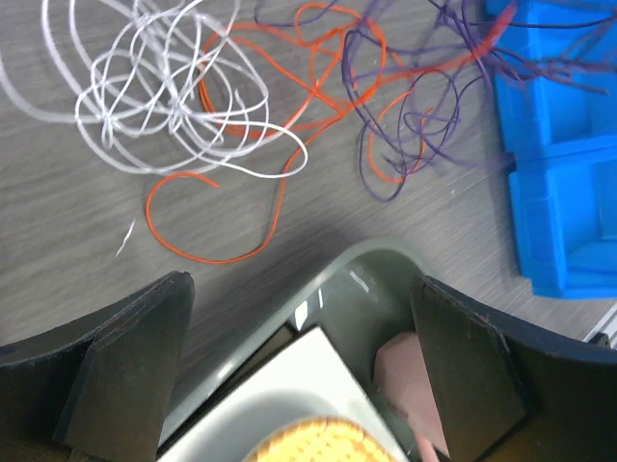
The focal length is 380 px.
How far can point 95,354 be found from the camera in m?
0.08

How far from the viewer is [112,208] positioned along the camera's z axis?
0.24 m

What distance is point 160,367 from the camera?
0.12 meters

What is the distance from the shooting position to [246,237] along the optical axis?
282 millimetres

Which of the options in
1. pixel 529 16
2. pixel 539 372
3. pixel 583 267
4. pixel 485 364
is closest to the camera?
pixel 539 372

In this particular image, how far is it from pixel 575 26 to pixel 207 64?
1.431ft

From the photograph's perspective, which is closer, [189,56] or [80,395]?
[80,395]

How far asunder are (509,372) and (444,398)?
41 millimetres

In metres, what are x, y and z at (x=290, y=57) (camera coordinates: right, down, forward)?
(-0.015, -0.139, 0.297)

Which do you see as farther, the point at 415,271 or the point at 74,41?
the point at 415,271

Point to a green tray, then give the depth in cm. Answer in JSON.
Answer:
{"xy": [366, 279], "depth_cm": 32.7}

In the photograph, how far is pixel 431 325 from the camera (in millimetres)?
124

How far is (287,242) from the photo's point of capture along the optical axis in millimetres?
299

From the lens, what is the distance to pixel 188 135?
0.26 meters

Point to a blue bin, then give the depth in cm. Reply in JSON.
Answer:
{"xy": [564, 164], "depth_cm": 37.2}

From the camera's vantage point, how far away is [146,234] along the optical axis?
0.25 m

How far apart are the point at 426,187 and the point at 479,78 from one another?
147mm

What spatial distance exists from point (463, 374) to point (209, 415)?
0.19 meters

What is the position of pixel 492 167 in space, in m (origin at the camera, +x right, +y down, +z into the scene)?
(0.205, -0.073, 0.423)
